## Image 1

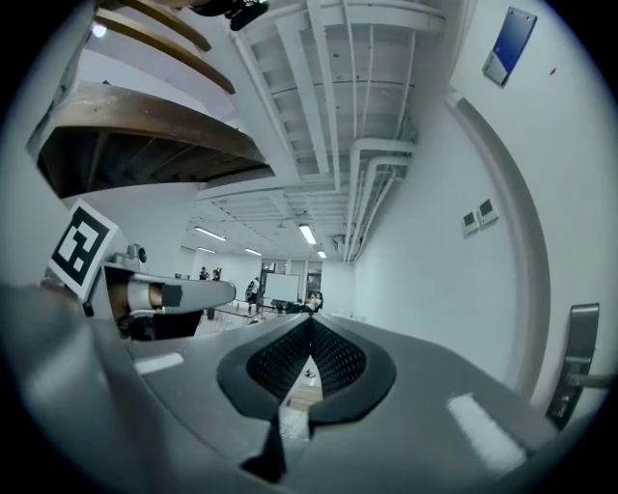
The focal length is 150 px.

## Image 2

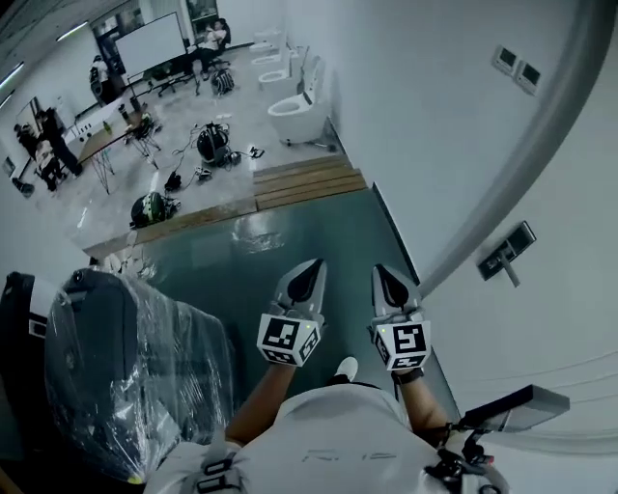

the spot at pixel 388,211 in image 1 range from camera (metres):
1.61
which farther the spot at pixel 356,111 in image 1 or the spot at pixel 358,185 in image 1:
spot at pixel 358,185 in image 1
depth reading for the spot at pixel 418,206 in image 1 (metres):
0.91
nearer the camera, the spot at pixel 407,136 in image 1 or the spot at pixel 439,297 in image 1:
spot at pixel 439,297 in image 1
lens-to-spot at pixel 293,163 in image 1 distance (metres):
1.30
